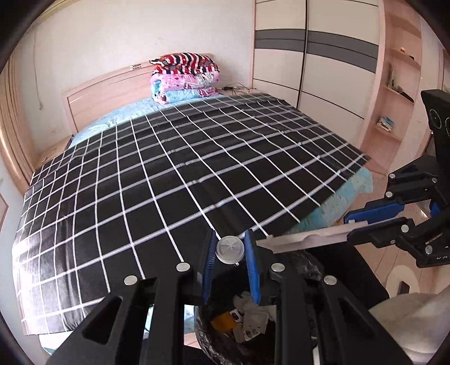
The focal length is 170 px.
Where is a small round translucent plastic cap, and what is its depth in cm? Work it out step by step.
Pixel: (230, 248)
Opposite edges: (230, 235), (230, 264)
Span in pixels = 264 - 235 = 29 px
Physical span ~ 2.1 cm
Distance from the camera = focal length * physical span / span in pixels = 170 * 2.1 / 29 = 12.3 cm
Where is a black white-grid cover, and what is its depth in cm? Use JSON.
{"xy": [183, 168], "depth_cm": 26.6}
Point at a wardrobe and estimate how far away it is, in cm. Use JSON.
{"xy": [309, 56], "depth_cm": 126.6}
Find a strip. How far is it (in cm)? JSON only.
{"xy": [306, 239], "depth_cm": 11.9}
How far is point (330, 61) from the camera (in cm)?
112.6
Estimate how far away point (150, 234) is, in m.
0.18
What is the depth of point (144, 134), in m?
0.35
